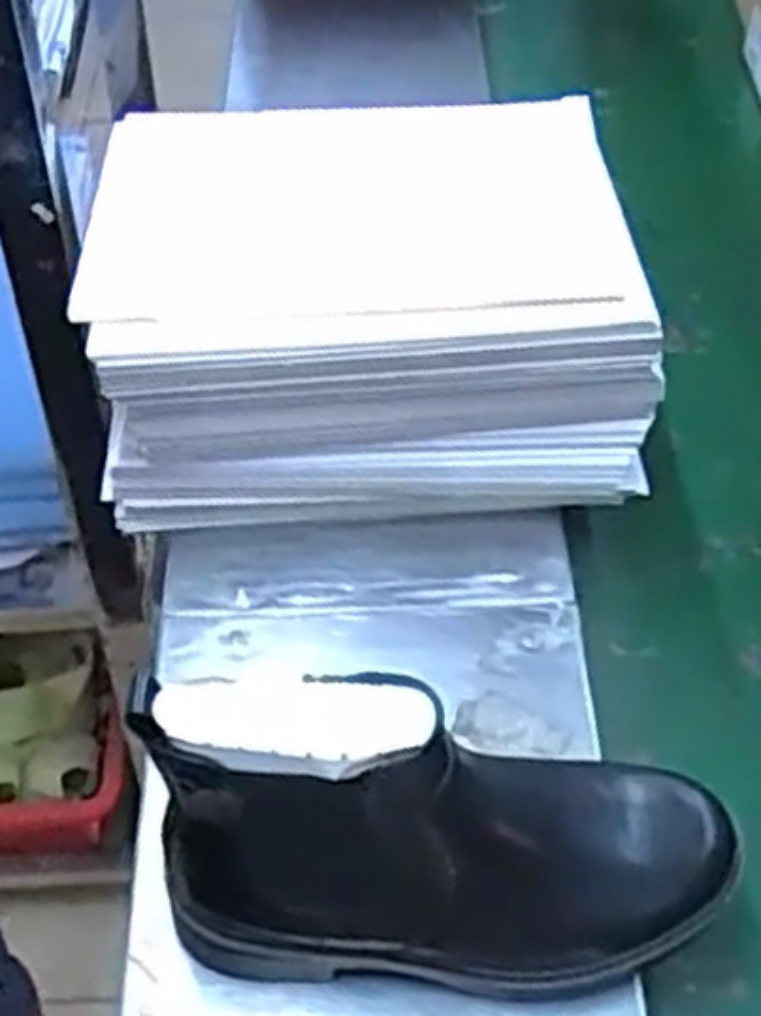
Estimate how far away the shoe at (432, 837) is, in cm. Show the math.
Opposite edges: (164, 817), (738, 860)
Physical span across the line of sight ≈ 23.9 cm
Span in pixels = √((738 - 164)² + (860 - 817)²) = 576 px
Focal length ≈ 1270 px
Depth = focal length · physical span / span in pixels = 1270 · 23.9 / 576 = 52.7 cm
